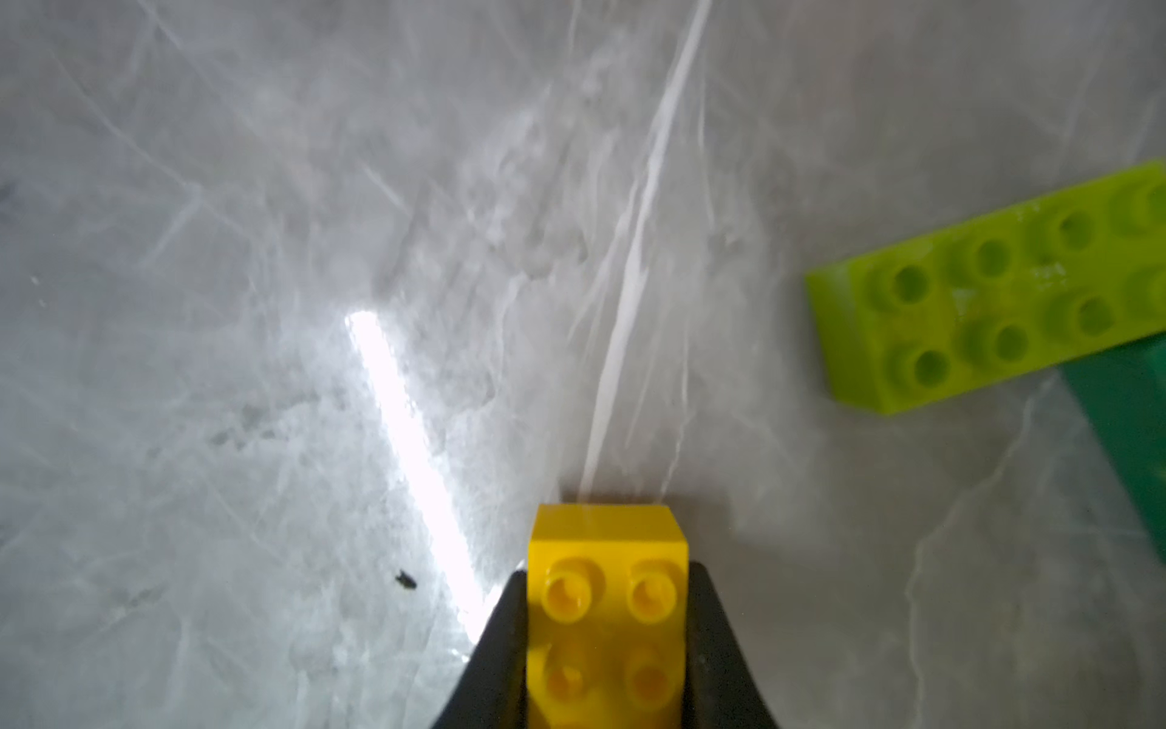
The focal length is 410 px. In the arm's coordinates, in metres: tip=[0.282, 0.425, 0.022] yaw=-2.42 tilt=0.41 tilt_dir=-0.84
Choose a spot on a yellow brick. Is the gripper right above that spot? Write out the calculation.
Yellow brick: pixel (609, 555)
Where the gripper would land: (582, 596)
Gap right in the image ≈ 0.005 m
Gap up in the image ≈ 0.017 m
Image right, in the arm's axes = (cos(yaw), sin(yaw)) = (cos(-2.42), sin(-2.42)) = (-0.751, -0.661)
Image up, in the arm's axes = (-sin(yaw), cos(yaw)) = (0.661, -0.751)
Move = gap right × image right + gap up × image up = 0.005 × (-0.751, -0.661) + 0.017 × (0.661, -0.751) = (0.007, -0.016) m
Target = tip + move = (0.282, 0.425) + (0.007, -0.016) = (0.289, 0.409) m
Length of the move = √(0.007² + (-0.016)²) = 0.017 m
Lined up (within 0.02 m)? 0.017 < 0.02, so yes
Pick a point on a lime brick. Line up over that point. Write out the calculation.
Lime brick: pixel (1030, 287)
Where the gripper would land: (582, 596)
Gap right in the image ≈ 0.091 m
Gap up in the image ≈ 0.066 m
Image right, in the arm's axes = (cos(yaw), sin(yaw)) = (cos(-2.42), sin(-2.42)) = (-0.751, -0.661)
Image up, in the arm's axes = (-sin(yaw), cos(yaw)) = (0.661, -0.751)
Move = gap right × image right + gap up × image up = 0.091 × (-0.751, -0.661) + 0.066 × (0.661, -0.751) = (-0.025, -0.110) m
Target = tip + move = (0.282, 0.425) + (-0.025, -0.110) = (0.257, 0.315) m
Length of the move = √((-0.025)² + (-0.110)²) = 0.113 m
Lined up before the move (within 0.02 m)? 0.113 ≥ 0.02, so no
